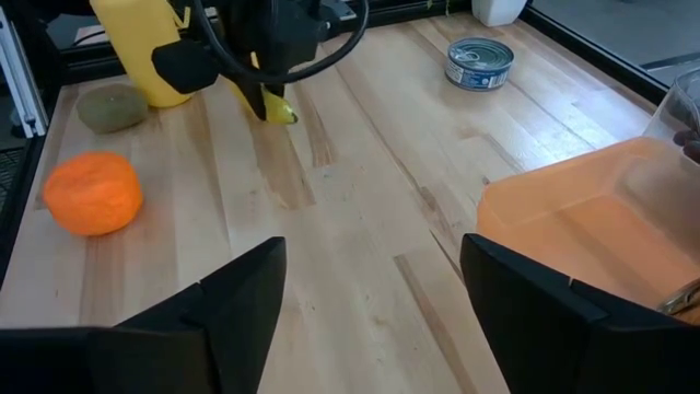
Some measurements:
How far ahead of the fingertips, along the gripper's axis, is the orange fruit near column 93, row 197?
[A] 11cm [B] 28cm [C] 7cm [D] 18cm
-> [D] 18cm
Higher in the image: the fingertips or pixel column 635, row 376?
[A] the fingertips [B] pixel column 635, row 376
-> [A] the fingertips
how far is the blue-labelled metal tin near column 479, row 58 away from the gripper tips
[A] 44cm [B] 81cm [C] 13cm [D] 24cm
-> [A] 44cm
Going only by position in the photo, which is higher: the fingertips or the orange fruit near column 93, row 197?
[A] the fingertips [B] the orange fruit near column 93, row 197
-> [B] the orange fruit near column 93, row 197
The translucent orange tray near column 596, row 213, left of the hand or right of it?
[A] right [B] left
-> [A] right
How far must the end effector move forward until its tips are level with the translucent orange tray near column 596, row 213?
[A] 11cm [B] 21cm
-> [B] 21cm
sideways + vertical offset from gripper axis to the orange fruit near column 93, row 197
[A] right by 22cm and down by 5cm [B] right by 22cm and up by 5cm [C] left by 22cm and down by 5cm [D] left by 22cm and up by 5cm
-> [C] left by 22cm and down by 5cm
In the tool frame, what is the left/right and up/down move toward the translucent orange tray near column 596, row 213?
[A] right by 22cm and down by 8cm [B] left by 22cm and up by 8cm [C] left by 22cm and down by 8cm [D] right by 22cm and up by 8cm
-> [A] right by 22cm and down by 8cm
